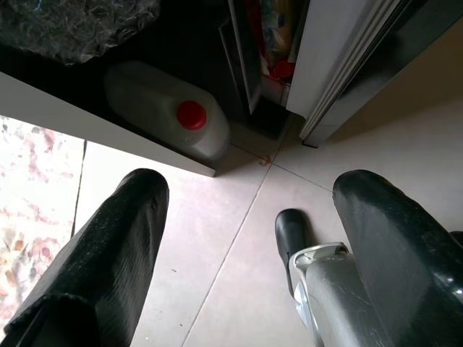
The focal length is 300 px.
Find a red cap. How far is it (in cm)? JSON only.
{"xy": [190, 112], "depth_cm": 43.7}
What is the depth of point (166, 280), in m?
0.678
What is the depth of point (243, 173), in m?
0.663
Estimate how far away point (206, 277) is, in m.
0.666
